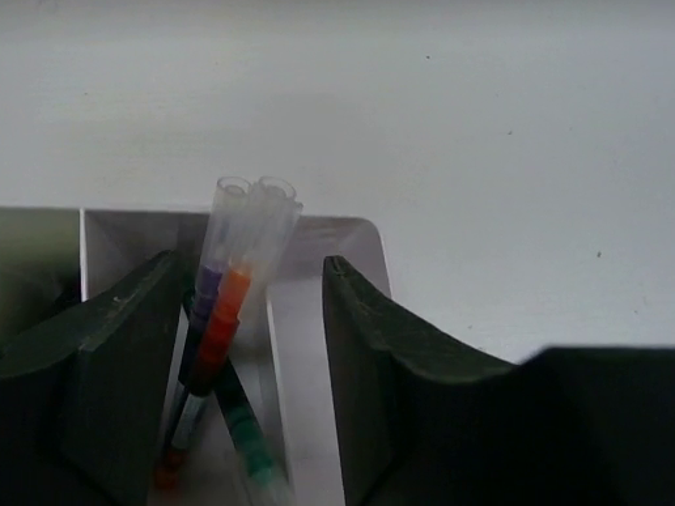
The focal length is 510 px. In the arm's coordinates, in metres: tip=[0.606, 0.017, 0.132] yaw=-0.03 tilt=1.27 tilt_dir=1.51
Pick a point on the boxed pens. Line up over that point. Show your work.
Boxed pens: pixel (234, 276)
Spot straight below the gripper: (246, 277)
Error right in the image ≈ -0.003 m
Error up in the image ≈ 0.001 m
Image right, in the arm's axes = (cos(yaw), sin(yaw)) = (cos(-0.03), sin(-0.03)) = (1.000, -0.030)
Image up, in the arm's axes = (-sin(yaw), cos(yaw)) = (0.030, 1.000)
Move = error right * image right + error up * image up = -0.003 * (1.000, -0.030) + 0.001 * (0.030, 1.000) = (-0.003, 0.001) m
Goal = tip + move = (0.606, 0.017) + (-0.003, 0.001) = (0.603, 0.018) m
Length of the move = sqrt((-0.003)^2 + 0.001^2) = 0.003 m
Lined up already (within 0.02 m)? 0.003 < 0.02, so yes
